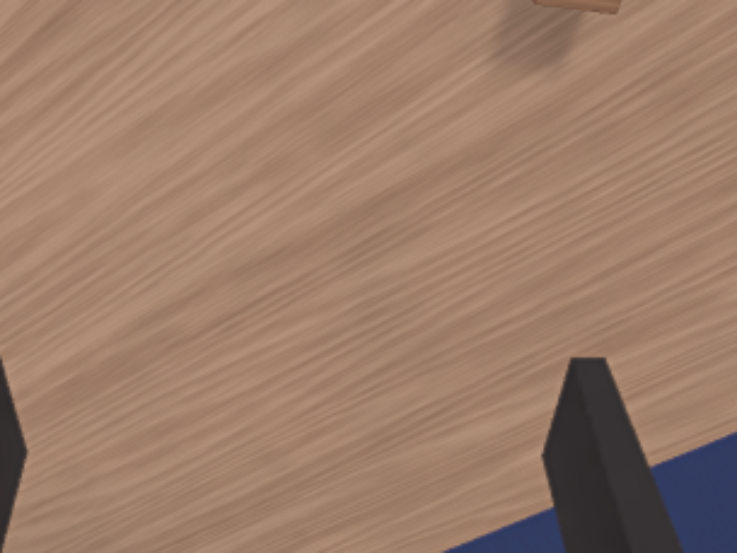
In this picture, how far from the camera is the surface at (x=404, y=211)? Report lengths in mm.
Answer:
Close to 332 mm.
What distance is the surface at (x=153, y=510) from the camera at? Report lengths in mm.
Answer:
Maybe 428 mm.
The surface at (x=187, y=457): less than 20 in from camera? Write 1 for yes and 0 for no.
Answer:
1
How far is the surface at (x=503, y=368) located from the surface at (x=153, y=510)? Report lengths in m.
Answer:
Estimated: 0.175 m.
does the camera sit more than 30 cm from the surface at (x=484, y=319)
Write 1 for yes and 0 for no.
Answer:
1
